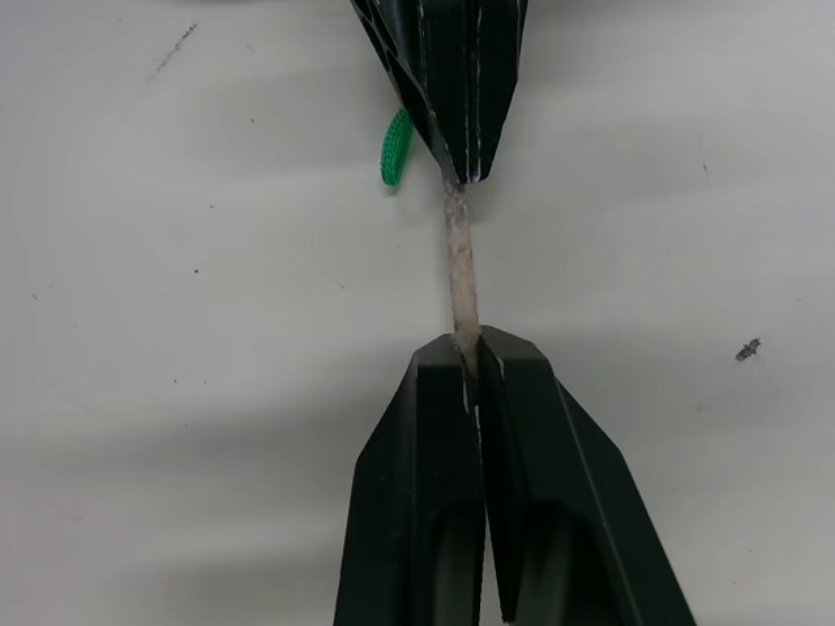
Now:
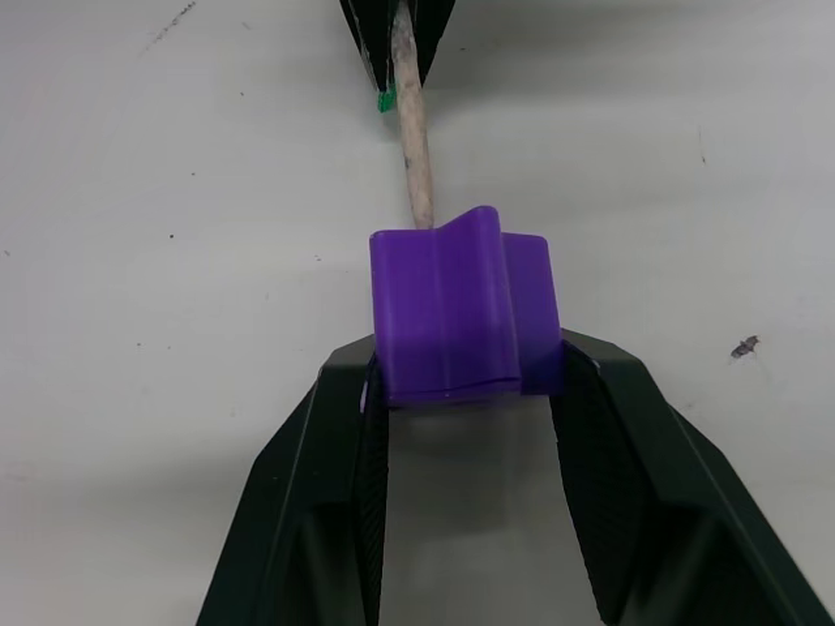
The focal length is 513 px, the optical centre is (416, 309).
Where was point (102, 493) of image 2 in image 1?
[158, 525]
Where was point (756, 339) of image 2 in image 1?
[758, 342]
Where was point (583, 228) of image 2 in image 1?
[594, 242]
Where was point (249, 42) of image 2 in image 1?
[255, 65]
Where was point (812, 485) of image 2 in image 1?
[811, 476]
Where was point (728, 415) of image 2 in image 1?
[734, 415]
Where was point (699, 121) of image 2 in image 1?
[700, 128]
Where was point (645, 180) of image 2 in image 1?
[650, 191]
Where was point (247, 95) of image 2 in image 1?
[258, 122]
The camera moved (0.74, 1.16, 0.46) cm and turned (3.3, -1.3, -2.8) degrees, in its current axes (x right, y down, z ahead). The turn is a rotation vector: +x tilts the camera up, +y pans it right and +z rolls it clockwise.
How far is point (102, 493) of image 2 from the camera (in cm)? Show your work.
Same point in image 1: (158, 525)
Lens distortion: small
Without the rotation = (158, 525) rotated by (-3.3, 1.3, 2.8) degrees = (155, 545)
Disparity in x = 155 - 102 = 53 px
Pixels from centre = 155 - 416 = -261 px
Depth = (focal length * move right - pixels from centre * move ahead) / disparity = (513 * 0.74 - (-261) * 0.46) / 53 = (379.62 - (-120.06)) / 53 = 499.68 / 53 = 9.4 cm
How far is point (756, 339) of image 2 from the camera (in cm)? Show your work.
Same point in image 1: (758, 342)
Lens distortion: small
Without the rotation = (758, 342) rotated by (-3.3, 1.3, 2.8) degrees = (775, 390)
Disparity in y = 390 - 339 = 51 px
Pixels from centre = 390 - 309 = 81 px
Depth = (focal length * move down - pixels from centre * move ahead) / disparity = (513 * 1.16 - 81 * 0.46) / 51 = (595.08 - 37.26) / 51 = 557.82 / 51 = 10.9 cm
